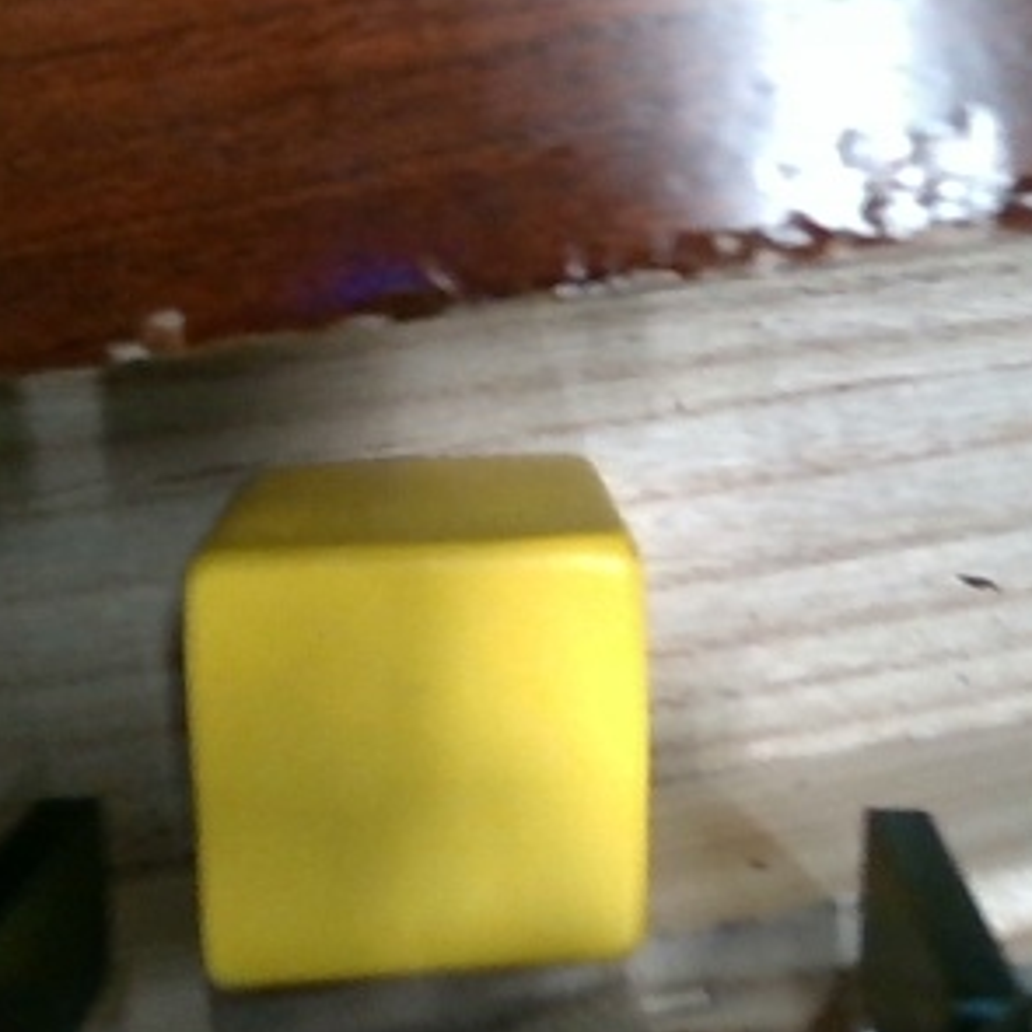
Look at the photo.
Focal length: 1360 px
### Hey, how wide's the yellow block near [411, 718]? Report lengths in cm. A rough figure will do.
5 cm

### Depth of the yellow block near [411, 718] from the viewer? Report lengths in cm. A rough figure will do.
15 cm

